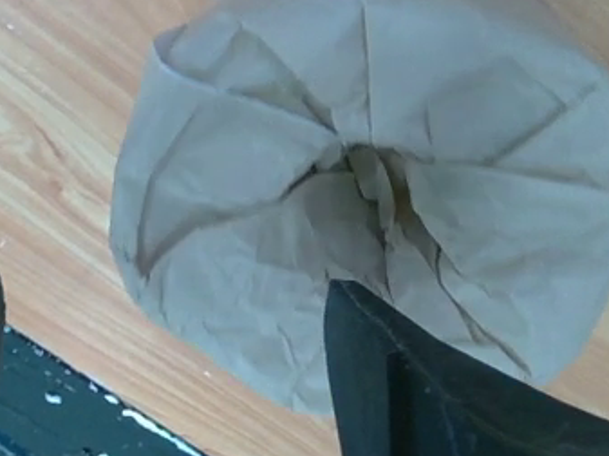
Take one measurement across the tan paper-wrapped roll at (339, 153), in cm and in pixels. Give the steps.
True size ≈ 10.3 cm
Opposite edges: (197, 18), (563, 368)
Size in the image = √((563 − 197)² + (368 − 18)²) = 506 px
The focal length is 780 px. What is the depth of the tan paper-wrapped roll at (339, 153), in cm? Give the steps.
Distance from the camera = focal length × true size ÷ size in the image = 780 × 10.3 ÷ 506 = 15.9 cm
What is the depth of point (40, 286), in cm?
32.5
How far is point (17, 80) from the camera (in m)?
0.28
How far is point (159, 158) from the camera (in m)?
0.15
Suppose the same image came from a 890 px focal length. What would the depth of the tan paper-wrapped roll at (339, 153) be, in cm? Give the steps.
Distance from the camera = focal length × true size ÷ size in the image = 890 × 10.3 ÷ 506 = 18.1 cm
